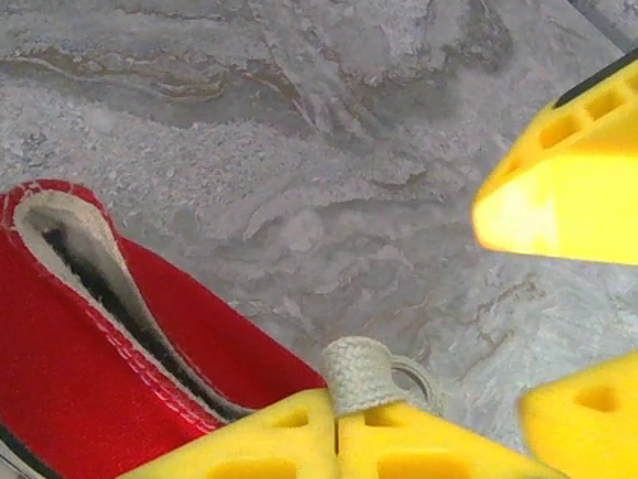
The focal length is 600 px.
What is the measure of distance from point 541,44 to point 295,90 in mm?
270

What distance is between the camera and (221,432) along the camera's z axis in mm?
79

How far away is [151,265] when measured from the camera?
6.46 inches

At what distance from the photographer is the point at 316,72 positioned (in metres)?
0.315

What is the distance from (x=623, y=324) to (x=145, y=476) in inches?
12.41

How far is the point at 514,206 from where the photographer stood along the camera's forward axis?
5.72 inches

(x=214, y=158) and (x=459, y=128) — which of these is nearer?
(x=214, y=158)

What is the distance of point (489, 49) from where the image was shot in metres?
0.423

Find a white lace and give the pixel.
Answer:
(360, 370)

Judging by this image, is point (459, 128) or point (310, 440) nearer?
point (310, 440)

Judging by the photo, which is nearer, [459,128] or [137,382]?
[137,382]

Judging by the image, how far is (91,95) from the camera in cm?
23.8

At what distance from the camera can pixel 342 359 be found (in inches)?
3.35

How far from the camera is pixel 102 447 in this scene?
0.134m

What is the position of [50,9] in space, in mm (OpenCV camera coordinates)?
(-116, -99, 251)

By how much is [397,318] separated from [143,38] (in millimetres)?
169

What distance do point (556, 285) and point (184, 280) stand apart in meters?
0.219

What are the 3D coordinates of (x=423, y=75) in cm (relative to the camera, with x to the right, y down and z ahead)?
(6.4, -10.1, 36.2)
